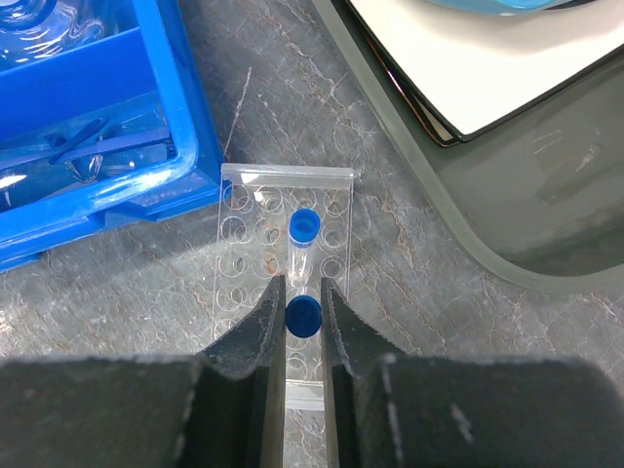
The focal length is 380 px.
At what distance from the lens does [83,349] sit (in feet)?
0.80

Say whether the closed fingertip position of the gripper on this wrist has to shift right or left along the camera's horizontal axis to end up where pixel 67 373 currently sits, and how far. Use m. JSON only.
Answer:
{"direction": "left", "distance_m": 0.019}

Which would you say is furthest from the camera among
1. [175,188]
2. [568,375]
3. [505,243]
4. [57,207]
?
[505,243]

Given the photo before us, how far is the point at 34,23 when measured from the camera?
199mm

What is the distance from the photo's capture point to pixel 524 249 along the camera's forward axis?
0.23m

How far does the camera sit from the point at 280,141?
0.25 meters

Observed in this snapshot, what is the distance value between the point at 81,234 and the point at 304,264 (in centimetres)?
12.4

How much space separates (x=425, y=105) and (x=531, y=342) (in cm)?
15.9

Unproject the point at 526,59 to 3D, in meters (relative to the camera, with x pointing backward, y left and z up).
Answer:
(-0.214, -0.122, 0.099)

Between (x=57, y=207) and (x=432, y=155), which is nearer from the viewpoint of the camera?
(x=57, y=207)

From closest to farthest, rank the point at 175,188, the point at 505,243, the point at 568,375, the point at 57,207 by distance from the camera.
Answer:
the point at 568,375
the point at 57,207
the point at 175,188
the point at 505,243

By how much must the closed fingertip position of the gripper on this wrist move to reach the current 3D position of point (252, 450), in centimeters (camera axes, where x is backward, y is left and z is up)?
(8.7, 0.8, -1.5)

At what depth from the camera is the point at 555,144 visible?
0.782 ft

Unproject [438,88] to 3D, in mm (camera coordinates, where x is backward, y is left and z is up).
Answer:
(-211, -71, 81)

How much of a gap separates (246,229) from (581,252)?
0.19 meters

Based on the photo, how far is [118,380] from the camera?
33 millimetres

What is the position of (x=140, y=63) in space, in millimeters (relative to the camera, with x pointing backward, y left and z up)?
(-218, 98, 99)

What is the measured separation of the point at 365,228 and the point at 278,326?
15.5 centimetres

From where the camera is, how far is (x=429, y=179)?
7.18 inches

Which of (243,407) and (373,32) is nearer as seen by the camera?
(243,407)

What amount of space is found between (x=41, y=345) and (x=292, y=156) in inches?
8.07

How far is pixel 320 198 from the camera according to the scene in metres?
0.24

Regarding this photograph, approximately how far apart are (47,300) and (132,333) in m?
0.06

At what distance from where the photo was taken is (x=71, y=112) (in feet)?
0.79

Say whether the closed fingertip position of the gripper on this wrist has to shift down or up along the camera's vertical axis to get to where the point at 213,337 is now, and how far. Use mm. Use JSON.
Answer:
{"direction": "down", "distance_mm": 45}

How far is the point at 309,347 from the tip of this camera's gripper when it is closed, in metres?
0.10

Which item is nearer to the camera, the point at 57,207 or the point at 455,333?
the point at 57,207
